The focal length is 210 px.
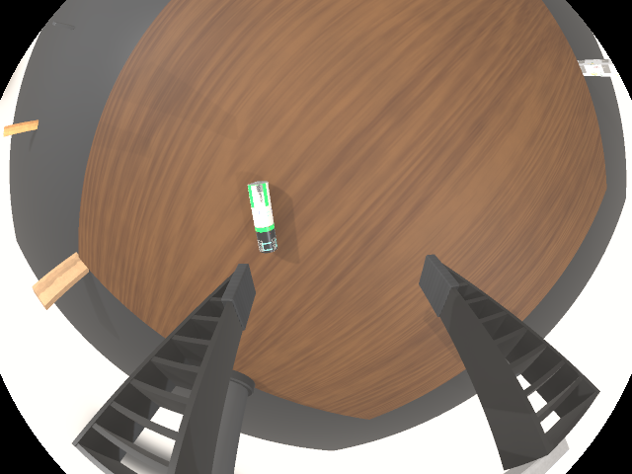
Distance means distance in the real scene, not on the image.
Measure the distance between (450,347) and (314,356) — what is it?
24.8 cm

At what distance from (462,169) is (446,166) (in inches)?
0.85

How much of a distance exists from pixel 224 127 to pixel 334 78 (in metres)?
0.11

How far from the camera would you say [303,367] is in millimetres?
307

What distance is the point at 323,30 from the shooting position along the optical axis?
128 millimetres

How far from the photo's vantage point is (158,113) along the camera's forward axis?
0.15m

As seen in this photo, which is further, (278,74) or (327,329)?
(327,329)

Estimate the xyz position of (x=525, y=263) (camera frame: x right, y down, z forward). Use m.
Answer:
(0.345, 0.043, 0.230)

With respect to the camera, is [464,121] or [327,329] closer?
[464,121]

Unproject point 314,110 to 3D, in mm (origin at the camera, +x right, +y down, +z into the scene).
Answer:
(-1, -109, 162)

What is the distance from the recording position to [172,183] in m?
0.19

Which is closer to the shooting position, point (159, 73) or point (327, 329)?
point (159, 73)

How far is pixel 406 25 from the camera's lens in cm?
12.0

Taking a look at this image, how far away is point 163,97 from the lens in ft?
0.48

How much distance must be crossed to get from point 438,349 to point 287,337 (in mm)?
264

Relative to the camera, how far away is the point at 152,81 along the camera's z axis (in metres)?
0.14

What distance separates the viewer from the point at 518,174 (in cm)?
17.6
